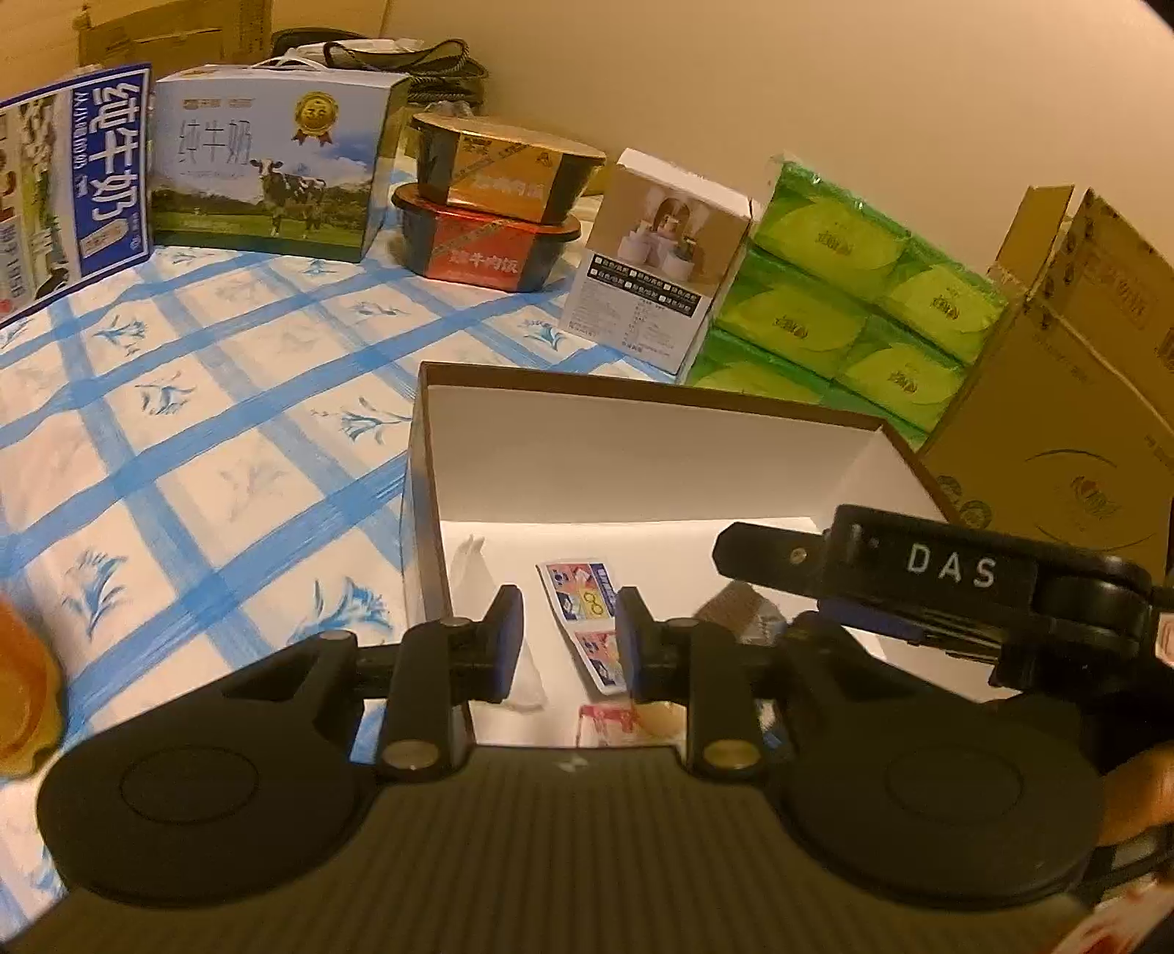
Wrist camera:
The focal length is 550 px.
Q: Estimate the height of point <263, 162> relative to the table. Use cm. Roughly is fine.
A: 10
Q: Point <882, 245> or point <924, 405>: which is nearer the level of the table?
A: point <924, 405>
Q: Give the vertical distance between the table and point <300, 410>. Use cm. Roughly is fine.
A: 0
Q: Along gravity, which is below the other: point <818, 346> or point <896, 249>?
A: point <818, 346>
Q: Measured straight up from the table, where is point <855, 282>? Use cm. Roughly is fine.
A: 18
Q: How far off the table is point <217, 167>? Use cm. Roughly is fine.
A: 10
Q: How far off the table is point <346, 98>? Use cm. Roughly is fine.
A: 18
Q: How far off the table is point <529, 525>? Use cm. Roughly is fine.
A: 0
